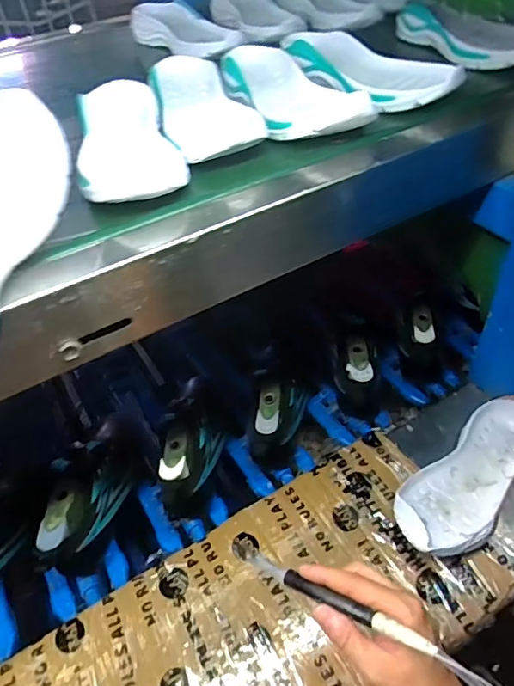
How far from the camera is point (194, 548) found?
60.2cm

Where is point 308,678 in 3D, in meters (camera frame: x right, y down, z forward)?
(0.050, 0.331, 0.509)

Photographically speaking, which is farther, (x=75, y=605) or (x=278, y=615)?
(x=75, y=605)

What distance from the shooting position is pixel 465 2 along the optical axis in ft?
1.92

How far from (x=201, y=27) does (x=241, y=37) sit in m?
0.12

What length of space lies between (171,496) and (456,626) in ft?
1.11

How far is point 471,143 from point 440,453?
1.252ft

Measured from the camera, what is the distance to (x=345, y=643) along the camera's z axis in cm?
39.6

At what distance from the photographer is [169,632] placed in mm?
542

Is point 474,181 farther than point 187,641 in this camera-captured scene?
Yes

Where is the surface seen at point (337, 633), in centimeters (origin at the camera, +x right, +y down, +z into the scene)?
(6.2, 22.5, 40.1)

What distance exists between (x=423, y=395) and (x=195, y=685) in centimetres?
49.6

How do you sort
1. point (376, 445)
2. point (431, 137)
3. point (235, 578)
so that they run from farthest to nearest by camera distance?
point (376, 445) > point (235, 578) > point (431, 137)

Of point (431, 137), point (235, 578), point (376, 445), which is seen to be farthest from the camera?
point (376, 445)

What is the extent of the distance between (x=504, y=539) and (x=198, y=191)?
0.51 m

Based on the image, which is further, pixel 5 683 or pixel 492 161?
pixel 492 161

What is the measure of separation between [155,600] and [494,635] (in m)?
0.56

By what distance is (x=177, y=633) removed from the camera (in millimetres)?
541

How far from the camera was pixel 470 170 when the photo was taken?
1.896 feet

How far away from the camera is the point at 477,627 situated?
1.750 feet

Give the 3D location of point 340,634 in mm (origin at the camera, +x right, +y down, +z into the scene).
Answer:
(65, 226, 399)

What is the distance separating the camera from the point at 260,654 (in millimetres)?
525

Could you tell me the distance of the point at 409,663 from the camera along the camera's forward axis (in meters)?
0.38
